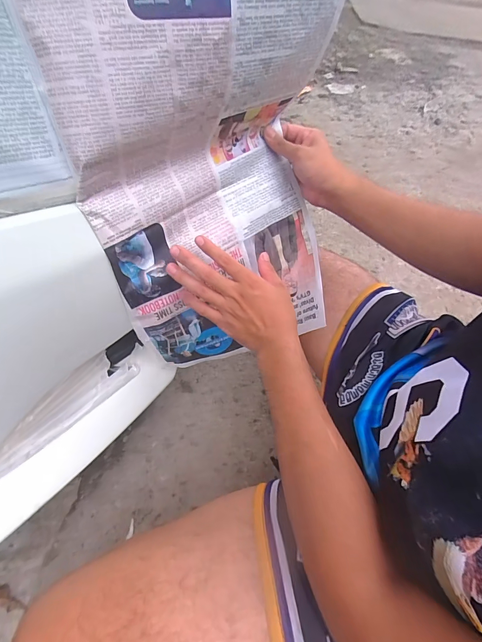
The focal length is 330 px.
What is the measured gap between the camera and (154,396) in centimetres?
57.7

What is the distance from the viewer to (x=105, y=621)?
30.5 centimetres

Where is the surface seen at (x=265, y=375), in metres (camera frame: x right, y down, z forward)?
(0.027, 0.060, 0.379)

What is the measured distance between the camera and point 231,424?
2.302 feet

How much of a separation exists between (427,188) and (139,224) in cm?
123.4

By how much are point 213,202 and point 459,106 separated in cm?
188.6

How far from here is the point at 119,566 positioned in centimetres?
34.1

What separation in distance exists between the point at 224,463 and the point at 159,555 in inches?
12.70

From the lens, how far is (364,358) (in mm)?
470

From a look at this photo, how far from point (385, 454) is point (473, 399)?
0.283 feet

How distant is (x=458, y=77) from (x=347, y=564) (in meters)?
2.574

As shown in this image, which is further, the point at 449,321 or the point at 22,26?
the point at 449,321

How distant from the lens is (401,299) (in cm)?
54.7

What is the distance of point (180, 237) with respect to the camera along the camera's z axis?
427mm

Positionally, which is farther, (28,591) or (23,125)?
(28,591)

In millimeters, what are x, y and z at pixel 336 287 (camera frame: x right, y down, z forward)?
(156, -57, 548)

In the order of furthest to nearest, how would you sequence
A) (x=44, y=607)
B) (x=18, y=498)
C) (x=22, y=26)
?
(x=18, y=498)
(x=44, y=607)
(x=22, y=26)

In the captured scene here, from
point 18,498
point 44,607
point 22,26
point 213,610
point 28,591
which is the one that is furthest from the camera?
point 28,591

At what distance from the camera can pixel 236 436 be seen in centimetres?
68.6

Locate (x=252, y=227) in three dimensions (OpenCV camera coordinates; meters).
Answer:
(0.016, -0.136, 0.473)

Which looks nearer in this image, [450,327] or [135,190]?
[135,190]

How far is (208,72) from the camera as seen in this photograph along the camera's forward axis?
11.75 inches

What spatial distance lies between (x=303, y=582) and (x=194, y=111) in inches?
18.08
